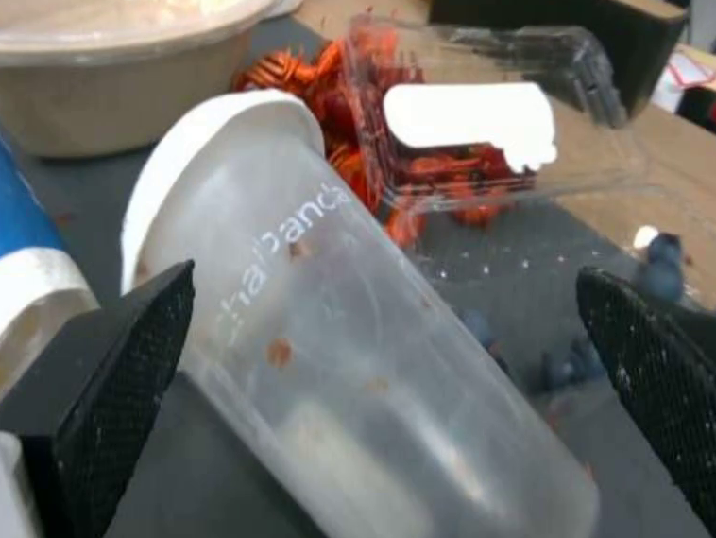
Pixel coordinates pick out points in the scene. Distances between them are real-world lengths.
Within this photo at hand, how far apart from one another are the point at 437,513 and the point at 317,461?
0.03 meters

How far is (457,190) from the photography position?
0.879 ft

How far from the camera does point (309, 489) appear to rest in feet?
0.42

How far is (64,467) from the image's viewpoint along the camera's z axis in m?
0.07

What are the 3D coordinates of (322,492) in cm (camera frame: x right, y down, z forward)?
(-1.0, 4.6, 12.6)

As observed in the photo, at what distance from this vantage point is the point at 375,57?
283 mm

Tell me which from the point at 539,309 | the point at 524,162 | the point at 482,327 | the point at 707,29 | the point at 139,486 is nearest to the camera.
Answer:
the point at 139,486

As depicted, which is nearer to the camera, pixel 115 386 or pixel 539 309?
pixel 115 386

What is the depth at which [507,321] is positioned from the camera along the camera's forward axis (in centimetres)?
23.7

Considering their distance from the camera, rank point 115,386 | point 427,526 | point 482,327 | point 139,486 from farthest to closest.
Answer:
point 482,327 → point 139,486 → point 427,526 → point 115,386

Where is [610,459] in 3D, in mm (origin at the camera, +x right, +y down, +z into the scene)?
(108, 61, 199)

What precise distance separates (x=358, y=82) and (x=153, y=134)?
0.410 ft

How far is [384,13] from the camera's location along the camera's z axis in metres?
0.51

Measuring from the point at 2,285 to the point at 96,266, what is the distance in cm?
9.2

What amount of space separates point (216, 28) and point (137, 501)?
0.577 ft

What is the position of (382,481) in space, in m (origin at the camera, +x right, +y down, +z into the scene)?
(0.006, 0.041, 0.118)

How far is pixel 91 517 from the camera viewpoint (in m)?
0.07

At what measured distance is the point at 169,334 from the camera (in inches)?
4.06

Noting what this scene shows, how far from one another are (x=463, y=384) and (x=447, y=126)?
181mm

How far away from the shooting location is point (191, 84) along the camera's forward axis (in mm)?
261

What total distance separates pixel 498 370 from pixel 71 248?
0.669ft

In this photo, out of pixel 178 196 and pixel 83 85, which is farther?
pixel 83 85

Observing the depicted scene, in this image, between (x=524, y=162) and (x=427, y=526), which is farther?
(x=524, y=162)
